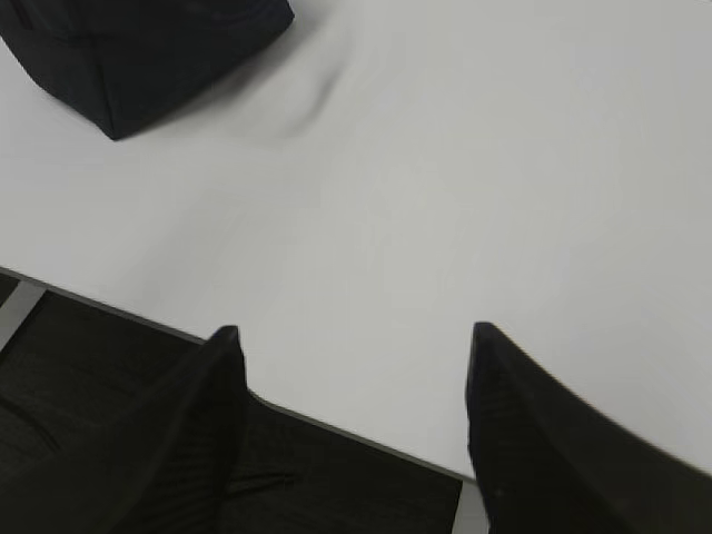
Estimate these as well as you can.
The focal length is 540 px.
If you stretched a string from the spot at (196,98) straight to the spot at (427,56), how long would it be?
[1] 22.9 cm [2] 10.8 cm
1
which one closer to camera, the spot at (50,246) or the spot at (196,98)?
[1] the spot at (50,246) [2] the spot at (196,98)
1
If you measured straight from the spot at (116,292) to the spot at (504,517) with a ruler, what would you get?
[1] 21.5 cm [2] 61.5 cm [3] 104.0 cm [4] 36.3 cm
4
